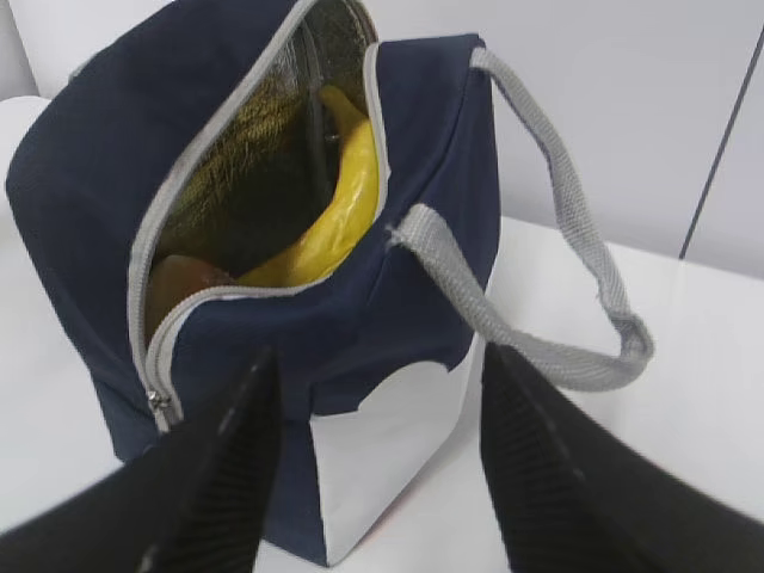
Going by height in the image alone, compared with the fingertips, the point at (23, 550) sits lower.
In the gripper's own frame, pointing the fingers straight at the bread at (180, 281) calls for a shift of 9 cm to the left and 5 cm down.
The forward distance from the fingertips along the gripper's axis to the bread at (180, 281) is 16 cm.
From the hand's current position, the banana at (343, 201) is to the left.
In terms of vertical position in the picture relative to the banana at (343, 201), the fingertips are further down.
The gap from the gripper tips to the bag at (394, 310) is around 6 cm.
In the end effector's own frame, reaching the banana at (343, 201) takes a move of 2 cm to the left, 4 cm down and 23 cm forward.
